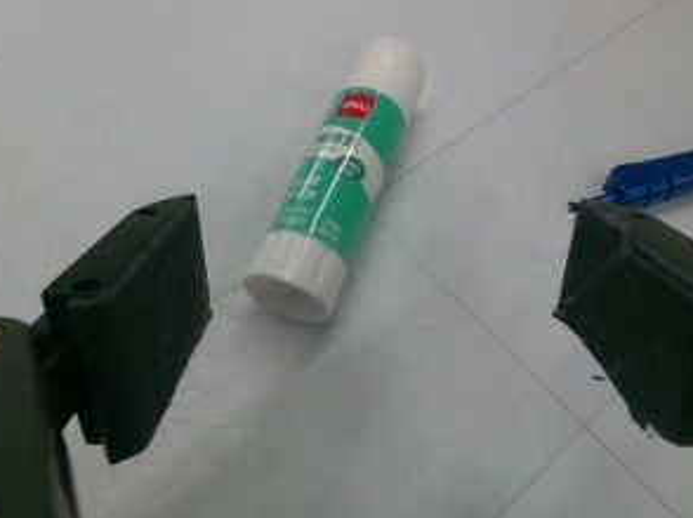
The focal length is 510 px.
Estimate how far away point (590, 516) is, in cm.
12.3
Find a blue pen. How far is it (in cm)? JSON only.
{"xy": [647, 182], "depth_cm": 16.0}
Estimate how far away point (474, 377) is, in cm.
14.0
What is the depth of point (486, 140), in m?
0.181
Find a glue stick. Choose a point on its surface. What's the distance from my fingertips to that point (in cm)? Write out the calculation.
Where the fingertips would meet: at (373, 255), depth ≈ 10.8 cm
Glue stick: at (293, 281), depth ≈ 12.8 cm
Ahead = object depth - fingertip depth = 12.8 - 10.8 = 2.0 cm
Right of the fingertips ≈ -1.9 cm
Down from the fingertips ≈ 0.5 cm
Distance = √(ahead² + right² + down²) = √(2.0² + (-1.9)² + 0.5²) = 2.8 cm
